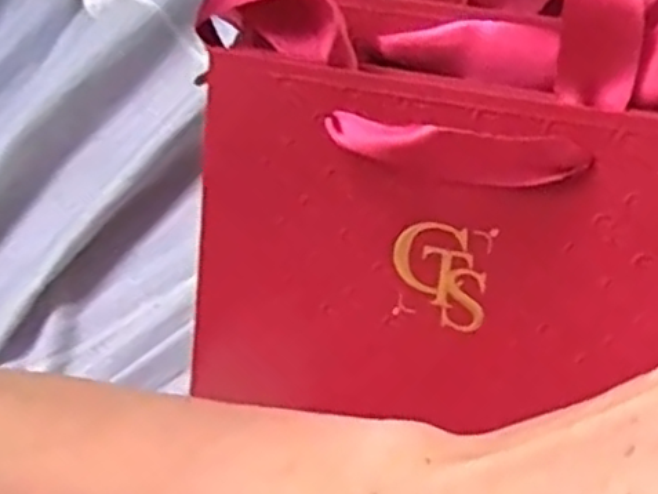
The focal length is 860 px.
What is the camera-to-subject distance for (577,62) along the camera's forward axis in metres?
0.209

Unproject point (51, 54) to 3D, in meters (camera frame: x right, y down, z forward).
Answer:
(-0.113, -0.079, 0.366)

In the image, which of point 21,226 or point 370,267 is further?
point 21,226

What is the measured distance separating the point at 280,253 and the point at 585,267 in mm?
84

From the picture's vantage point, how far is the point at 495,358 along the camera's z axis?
23.3 cm

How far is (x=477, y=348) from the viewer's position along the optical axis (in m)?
0.234

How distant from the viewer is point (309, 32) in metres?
0.239

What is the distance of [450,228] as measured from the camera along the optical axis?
228 millimetres

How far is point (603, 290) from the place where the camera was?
0.220m

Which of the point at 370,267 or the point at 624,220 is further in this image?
the point at 370,267

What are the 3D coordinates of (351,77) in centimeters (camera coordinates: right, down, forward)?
(0.6, -4.4, 22.3)

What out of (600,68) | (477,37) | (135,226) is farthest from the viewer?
(135,226)

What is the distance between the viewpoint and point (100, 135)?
0.344 m

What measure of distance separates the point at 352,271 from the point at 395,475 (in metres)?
0.073

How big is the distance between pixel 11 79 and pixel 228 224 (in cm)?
16.5

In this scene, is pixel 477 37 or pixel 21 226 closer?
pixel 477 37

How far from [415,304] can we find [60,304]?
0.442 feet

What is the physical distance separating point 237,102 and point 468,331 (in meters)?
0.088

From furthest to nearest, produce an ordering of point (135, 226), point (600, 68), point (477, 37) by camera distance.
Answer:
point (135, 226), point (477, 37), point (600, 68)

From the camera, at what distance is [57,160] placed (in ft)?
1.109

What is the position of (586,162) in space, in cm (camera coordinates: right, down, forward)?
(6.4, -2.1, 20.8)

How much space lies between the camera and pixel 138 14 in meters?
0.354

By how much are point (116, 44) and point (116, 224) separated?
0.264ft
